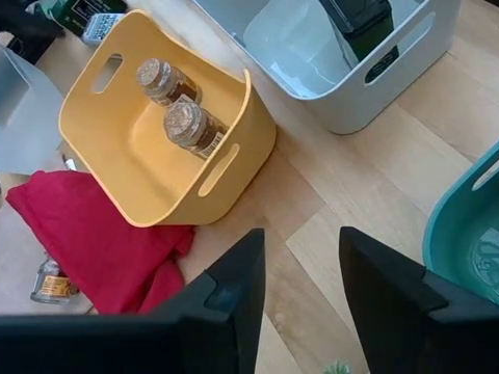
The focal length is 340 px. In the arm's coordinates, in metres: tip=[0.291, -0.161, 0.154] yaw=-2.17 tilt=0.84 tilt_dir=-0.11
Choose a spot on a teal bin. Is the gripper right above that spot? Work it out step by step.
Teal bin: pixel (476, 234)
Going straight down, the gripper lands at: (383, 281)
Gap right in the picture ≈ 0.062 m
Gap up in the picture ≈ 0.028 m
Picture right, in the arm's axes = (cos(yaw), sin(yaw)) = (cos(-2.17), sin(-2.17)) = (-0.564, -0.826)
Picture up, in the arm's axes = (-sin(yaw), cos(yaw)) = (0.826, -0.564)
Move = gap right × picture right + gap up × picture up = 0.062 × (-0.564, -0.826) + 0.028 × (0.826, -0.564) = (-0.012, -0.067) m
Goal = tip + move = (0.291, -0.161) + (-0.012, -0.067) = (0.279, -0.228) m
Length of the move = √((-0.012)² + (-0.067)²) = 0.068 m
Lined up (within 0.02 m)? 0.068 ≥ 0.02, so no
